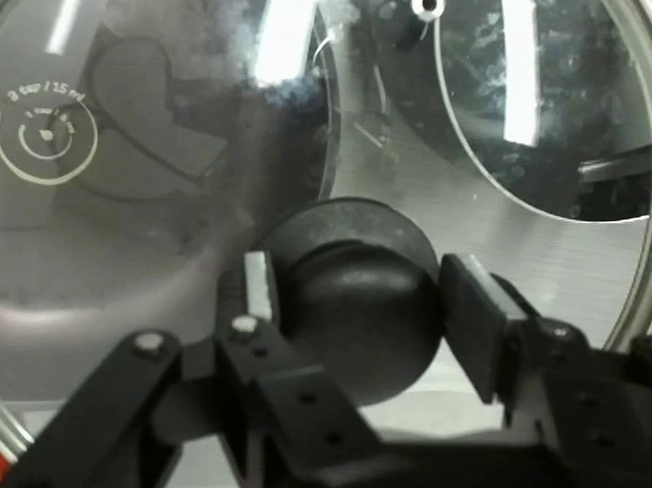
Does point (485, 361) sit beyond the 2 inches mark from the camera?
yes

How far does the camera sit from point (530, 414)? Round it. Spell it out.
four inches

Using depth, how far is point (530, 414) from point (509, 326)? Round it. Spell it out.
one inch

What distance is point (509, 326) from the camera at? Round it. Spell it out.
five inches

